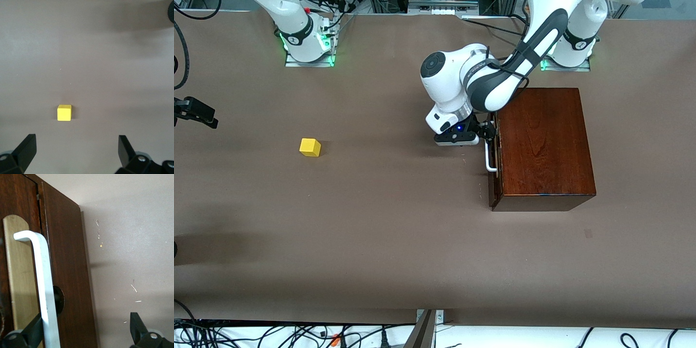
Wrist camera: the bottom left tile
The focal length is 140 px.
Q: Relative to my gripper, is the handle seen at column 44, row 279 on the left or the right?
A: In the photo, the handle seen at column 44, row 279 is found to the left of the gripper.
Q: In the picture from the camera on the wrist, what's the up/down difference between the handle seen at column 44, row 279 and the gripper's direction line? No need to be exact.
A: To bring the jaws onto the handle seen at column 44, row 279 vertically in the wrist view, the gripper should travel 5 centimetres up.
